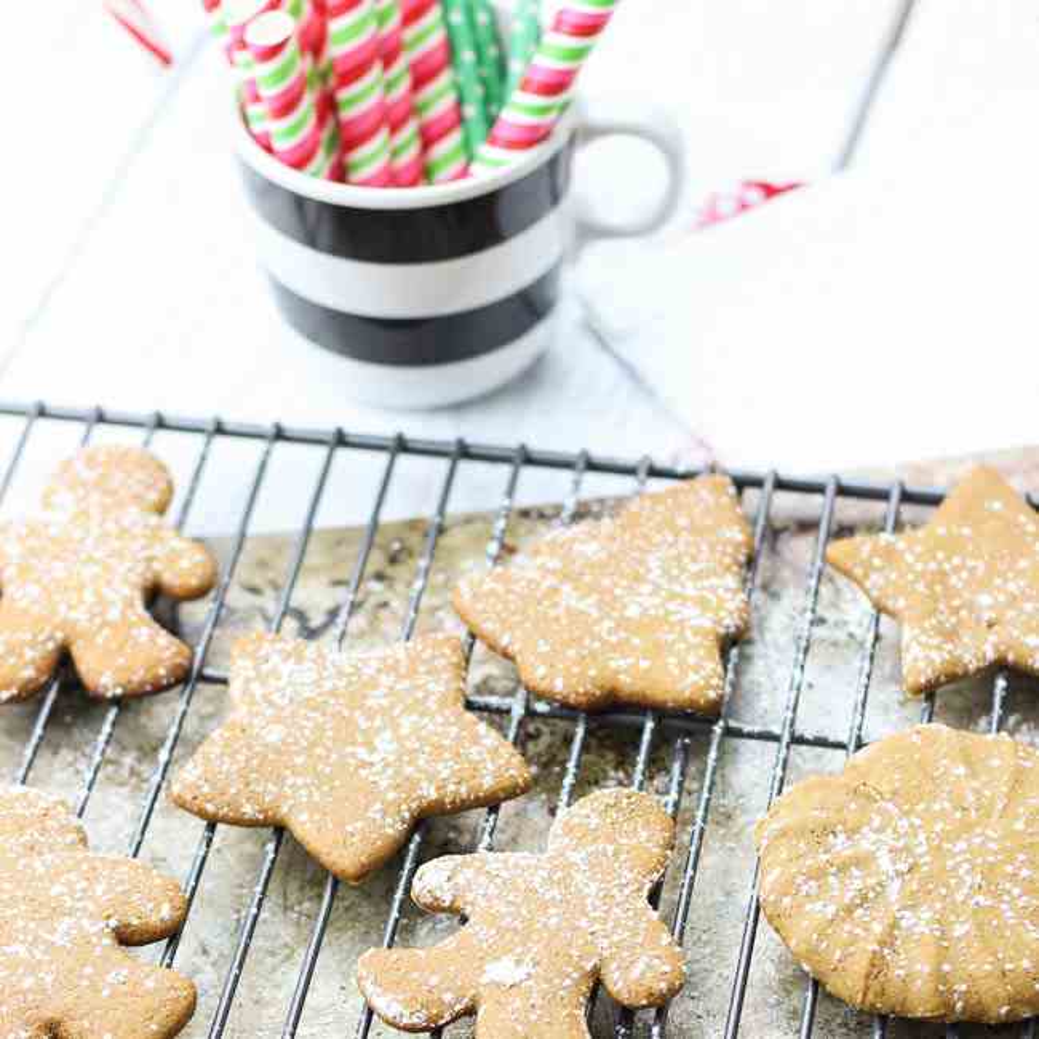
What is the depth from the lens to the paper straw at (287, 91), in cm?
80.9
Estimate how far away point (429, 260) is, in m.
0.84
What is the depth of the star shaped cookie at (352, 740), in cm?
77.0
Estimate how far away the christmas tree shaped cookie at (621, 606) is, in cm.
79.5
